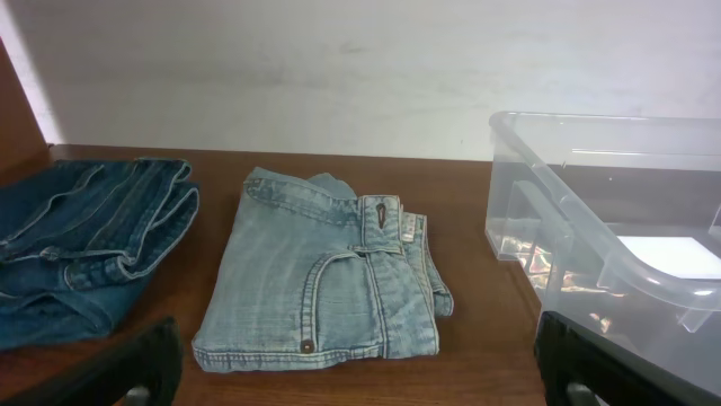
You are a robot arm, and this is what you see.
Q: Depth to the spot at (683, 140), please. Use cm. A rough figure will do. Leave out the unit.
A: 40
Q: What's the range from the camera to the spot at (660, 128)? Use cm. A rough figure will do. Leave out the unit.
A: 40
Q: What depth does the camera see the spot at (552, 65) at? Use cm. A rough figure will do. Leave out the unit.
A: 55
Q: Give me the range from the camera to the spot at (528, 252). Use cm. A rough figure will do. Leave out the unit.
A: 35
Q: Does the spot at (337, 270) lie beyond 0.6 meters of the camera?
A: No.
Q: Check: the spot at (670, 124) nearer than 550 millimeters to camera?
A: Yes.
